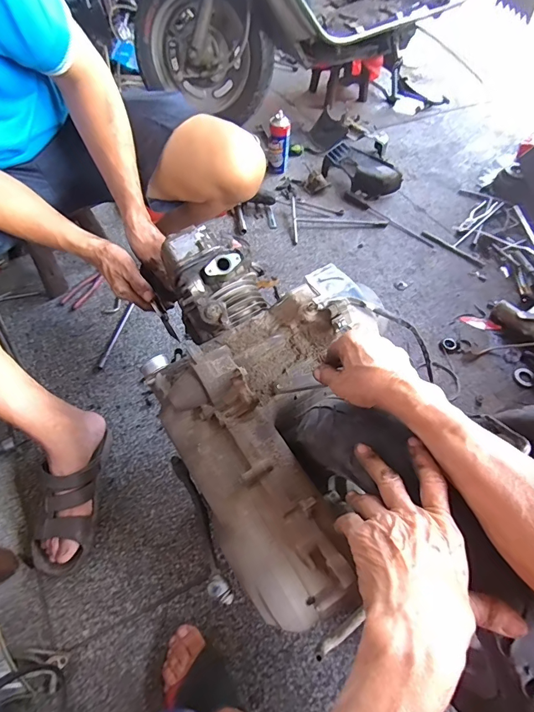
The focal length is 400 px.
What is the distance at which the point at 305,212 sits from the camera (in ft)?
4.023

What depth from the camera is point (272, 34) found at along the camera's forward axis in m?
1.287

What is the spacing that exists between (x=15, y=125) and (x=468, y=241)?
1.124m

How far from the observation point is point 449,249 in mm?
1152

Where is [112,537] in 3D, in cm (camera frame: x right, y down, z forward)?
(-26.0, 30.5, 66.6)

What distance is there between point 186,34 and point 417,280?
110.7cm

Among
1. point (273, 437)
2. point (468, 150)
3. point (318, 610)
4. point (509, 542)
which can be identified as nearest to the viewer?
point (509, 542)

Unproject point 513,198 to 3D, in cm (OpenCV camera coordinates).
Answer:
(81.3, -52.1, 130.9)

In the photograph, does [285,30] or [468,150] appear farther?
[468,150]

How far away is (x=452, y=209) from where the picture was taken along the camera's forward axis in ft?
4.209

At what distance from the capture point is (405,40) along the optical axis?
4.976ft

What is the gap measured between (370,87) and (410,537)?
200.6 cm

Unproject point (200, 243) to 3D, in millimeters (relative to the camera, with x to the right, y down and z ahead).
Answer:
(-100, -169, 596)

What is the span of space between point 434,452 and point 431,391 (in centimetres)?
5.6

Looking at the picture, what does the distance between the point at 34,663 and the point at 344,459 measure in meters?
0.549

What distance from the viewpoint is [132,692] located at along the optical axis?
55.4cm

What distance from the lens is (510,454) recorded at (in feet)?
0.994

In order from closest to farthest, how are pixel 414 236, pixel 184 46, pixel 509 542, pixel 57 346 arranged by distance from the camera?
pixel 509 542, pixel 57 346, pixel 414 236, pixel 184 46

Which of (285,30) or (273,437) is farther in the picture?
(285,30)

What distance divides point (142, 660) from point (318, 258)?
0.949 m

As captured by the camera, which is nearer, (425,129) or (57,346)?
(57,346)

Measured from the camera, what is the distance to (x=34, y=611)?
0.600 m

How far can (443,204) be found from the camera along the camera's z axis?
1306mm
